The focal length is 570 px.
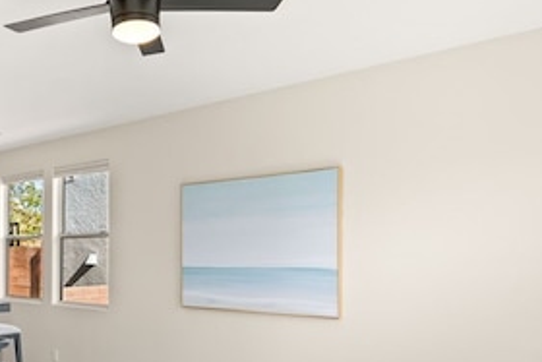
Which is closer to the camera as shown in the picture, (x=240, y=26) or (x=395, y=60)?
(x=240, y=26)

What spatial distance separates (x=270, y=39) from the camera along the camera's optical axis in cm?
345

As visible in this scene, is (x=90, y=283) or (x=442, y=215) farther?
(x=90, y=283)

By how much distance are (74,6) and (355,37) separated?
5.11 ft

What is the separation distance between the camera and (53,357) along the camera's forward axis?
211 inches

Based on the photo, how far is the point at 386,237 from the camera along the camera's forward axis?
3786 mm

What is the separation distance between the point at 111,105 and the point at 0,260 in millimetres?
2771

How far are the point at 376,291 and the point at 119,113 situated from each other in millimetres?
2548

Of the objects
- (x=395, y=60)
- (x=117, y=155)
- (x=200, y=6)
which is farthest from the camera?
(x=117, y=155)

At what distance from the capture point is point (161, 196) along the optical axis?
481 cm

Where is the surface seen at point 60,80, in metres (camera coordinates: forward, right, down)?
(3.91, -1.47, -0.70)

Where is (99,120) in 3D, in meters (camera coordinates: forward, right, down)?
(5.02, -1.54, -0.53)

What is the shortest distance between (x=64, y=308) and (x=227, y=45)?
3.29 metres

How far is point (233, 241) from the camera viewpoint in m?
4.33

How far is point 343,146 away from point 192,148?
129 centimetres

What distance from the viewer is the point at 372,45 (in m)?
3.63

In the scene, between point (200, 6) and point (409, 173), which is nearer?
point (200, 6)

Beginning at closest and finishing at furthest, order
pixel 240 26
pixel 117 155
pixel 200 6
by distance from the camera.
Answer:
pixel 200 6 → pixel 240 26 → pixel 117 155

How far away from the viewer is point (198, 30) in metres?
3.27

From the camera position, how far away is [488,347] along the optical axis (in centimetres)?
340

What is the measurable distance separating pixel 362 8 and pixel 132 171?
104 inches

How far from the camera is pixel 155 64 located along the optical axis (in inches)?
147

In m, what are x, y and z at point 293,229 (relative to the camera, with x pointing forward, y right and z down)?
(4.08, 0.13, 0.35)
